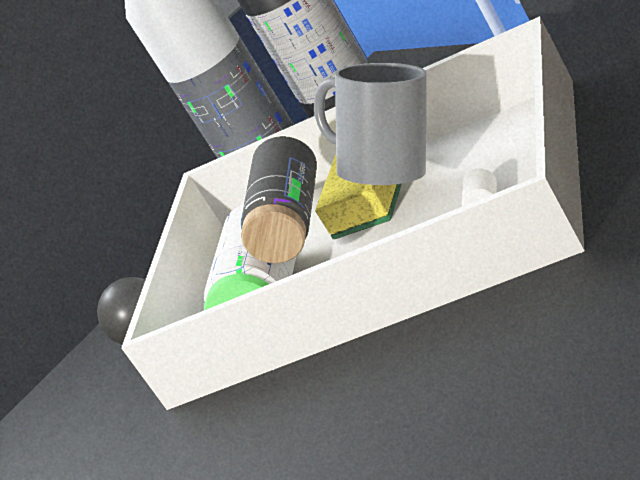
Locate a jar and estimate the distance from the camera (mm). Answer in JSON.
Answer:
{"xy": [278, 199], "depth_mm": 1334}

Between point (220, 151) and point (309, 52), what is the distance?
141mm

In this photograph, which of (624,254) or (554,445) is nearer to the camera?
(554,445)

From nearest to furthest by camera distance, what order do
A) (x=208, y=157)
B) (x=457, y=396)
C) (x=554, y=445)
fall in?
(x=554, y=445), (x=457, y=396), (x=208, y=157)

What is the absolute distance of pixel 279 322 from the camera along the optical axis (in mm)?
1295

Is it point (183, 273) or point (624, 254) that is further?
point (183, 273)

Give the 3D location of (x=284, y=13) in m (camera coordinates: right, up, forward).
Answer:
(-0.037, 0.236, 1.594)

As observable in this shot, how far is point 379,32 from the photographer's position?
163.01 inches

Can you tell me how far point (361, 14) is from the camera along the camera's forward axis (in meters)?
4.322

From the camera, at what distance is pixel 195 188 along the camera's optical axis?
5.163 feet

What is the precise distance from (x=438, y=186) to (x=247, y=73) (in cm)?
26.1

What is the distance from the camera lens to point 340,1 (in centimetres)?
449.9

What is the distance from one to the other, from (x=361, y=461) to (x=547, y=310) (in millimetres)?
186

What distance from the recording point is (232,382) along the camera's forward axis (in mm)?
1336

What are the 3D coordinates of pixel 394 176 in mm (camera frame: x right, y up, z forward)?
(67, 57, 1375)

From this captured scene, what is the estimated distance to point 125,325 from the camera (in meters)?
1.448

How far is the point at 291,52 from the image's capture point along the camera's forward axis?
1.618 meters

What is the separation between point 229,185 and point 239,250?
0.217 metres
